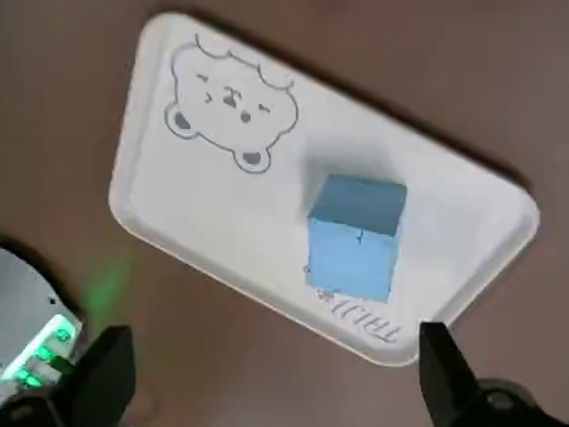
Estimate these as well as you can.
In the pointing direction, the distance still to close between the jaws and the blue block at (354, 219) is 167 millimetres.
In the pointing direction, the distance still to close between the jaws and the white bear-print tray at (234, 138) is 227 millimetres.
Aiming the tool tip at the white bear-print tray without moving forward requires 48 millimetres left and 42 millimetres up.
